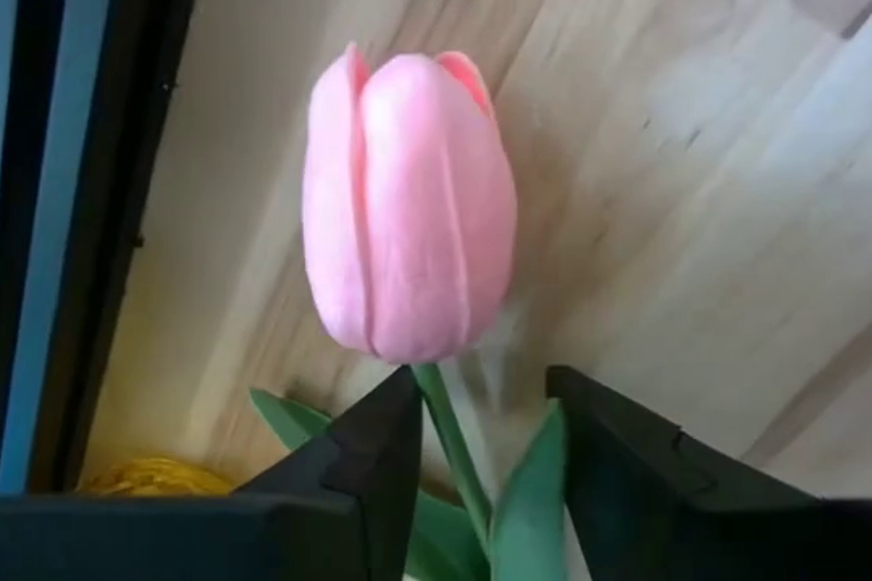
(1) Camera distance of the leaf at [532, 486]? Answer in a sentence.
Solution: The scene depth at the leaf at [532, 486] is 0.096 m.
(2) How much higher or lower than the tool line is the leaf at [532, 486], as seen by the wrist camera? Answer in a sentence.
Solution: In the wrist view, the vertical jog that puts the tool tip in line with the leaf at [532, 486] is 0.010 m down.
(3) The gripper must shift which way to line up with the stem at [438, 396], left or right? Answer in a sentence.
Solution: To center on the stem at [438, 396], the arm must translate left.
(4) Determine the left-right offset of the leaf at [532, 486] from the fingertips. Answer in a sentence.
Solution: The lateral shift required before the jaws line up with the leaf at [532, 486] is 0.007 m right.
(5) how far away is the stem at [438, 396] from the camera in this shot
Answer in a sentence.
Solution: The distance between the lens and the stem at [438, 396] is 0.098 m.
